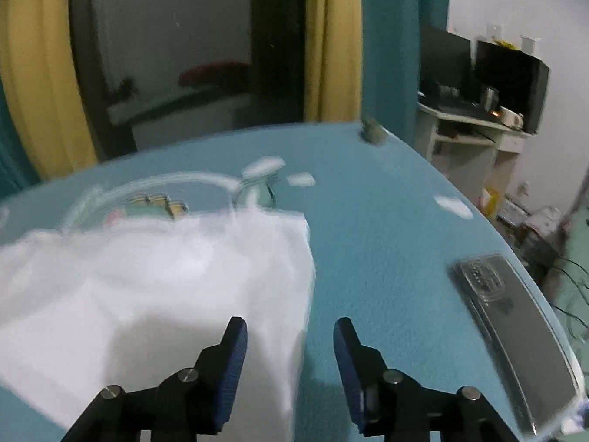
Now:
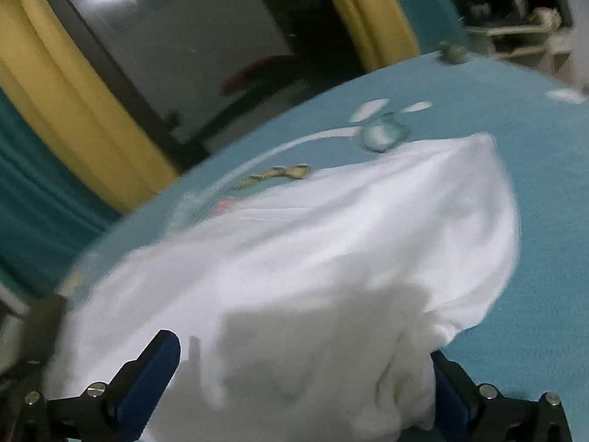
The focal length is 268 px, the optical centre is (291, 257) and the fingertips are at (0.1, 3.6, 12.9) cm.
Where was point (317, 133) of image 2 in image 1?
[212, 174]
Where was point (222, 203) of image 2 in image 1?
[114, 212]
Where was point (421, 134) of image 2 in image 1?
[283, 209]
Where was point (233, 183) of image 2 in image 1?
[131, 195]
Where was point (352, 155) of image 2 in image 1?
[220, 210]
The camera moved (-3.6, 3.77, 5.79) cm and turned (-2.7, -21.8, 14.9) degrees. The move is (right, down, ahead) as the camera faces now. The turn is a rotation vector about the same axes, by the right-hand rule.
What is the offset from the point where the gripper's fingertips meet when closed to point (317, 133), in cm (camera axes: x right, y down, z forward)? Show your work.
Match in image 1: (212, 174)
Lens distortion: too large to triangulate
Estimated depth ≈ 30.7 cm
Right of the camera ≈ 3.3 cm
Down from the camera ≈ -15.5 cm
From the fingertips = (right, down, depth) - fingertips = (3.3, -15.5, 30.7) - (0.1, 3.6, 12.9) = (3.2, -19.1, 17.8) cm
If I closed now, would that point be between the fingertips? no
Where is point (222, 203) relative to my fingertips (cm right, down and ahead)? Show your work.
Match in image 1: (114, 212)
Lens distortion: too large to triangulate
Estimated depth ≈ 31.6 cm
Right of the camera ≈ -8.5 cm
Down from the camera ≈ -6.6 cm
From the fingertips = (right, down, depth) - fingertips = (-8.5, -6.6, 31.6) - (0.1, 3.6, 12.9) = (-8.6, -10.2, 18.7) cm
If I closed now, would that point be between the fingertips? no
